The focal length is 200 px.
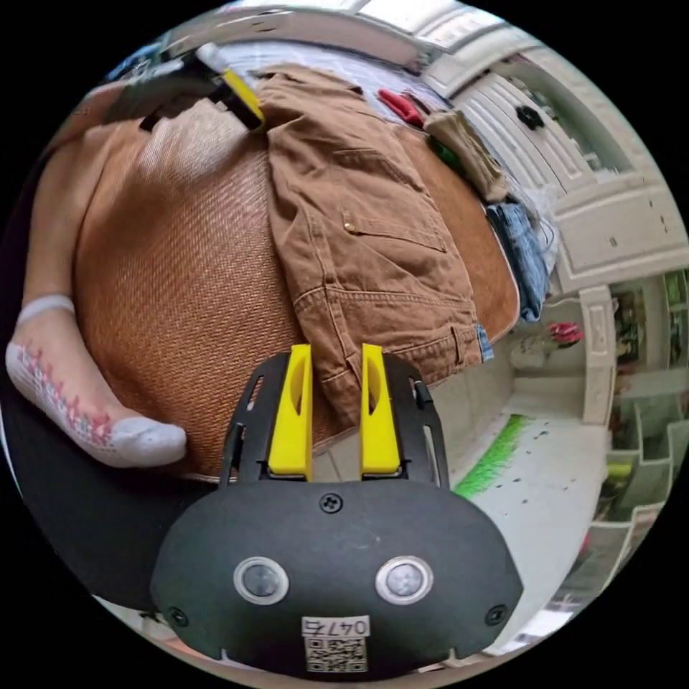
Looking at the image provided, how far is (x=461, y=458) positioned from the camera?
132.4 centimetres

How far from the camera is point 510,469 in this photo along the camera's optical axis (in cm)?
98.0

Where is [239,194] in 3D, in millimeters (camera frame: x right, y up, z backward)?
(-161, 230, -223)

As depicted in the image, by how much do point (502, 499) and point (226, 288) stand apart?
159.3 centimetres

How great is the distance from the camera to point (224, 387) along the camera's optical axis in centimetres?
20.9

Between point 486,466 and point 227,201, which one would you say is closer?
point 227,201

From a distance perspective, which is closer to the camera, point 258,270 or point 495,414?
point 258,270

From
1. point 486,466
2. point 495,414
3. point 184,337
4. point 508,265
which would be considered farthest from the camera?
point 495,414

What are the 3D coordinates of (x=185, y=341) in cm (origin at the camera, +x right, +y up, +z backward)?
(-19.2, 1.0, -19.4)

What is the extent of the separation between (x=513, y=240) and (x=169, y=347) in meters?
0.975

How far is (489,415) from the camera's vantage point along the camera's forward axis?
1.521m

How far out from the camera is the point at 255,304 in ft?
0.743

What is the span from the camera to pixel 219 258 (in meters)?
0.210

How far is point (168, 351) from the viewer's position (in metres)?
0.183

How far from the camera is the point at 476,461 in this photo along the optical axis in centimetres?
122.6

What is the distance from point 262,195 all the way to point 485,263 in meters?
0.593

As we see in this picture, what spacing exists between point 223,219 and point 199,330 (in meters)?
0.156

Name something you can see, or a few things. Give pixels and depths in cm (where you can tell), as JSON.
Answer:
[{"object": "mat", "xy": [179, 251], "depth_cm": 19.0}, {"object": "pants", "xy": [359, 215]}]
